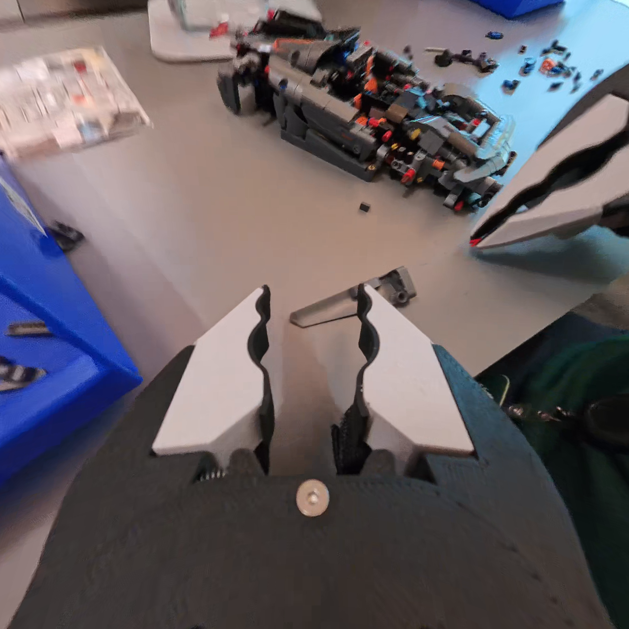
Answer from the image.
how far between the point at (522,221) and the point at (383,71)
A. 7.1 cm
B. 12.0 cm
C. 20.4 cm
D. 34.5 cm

C.

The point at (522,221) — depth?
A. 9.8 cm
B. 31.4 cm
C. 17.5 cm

C.

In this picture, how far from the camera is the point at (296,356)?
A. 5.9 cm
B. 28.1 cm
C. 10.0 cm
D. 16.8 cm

D.

